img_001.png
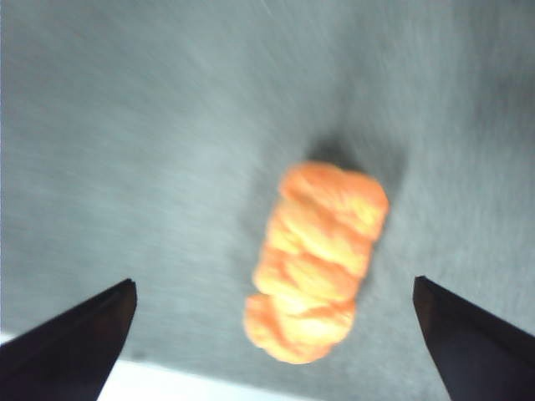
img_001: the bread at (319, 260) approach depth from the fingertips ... 6.1 cm
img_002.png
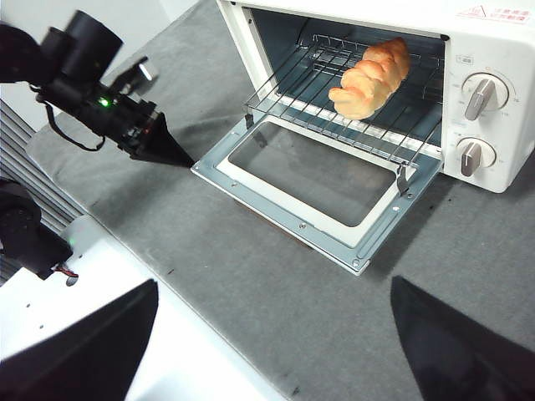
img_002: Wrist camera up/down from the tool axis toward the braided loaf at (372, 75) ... Up
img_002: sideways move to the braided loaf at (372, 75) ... 10.6 cm to the right
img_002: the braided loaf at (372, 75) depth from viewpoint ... 41.1 cm
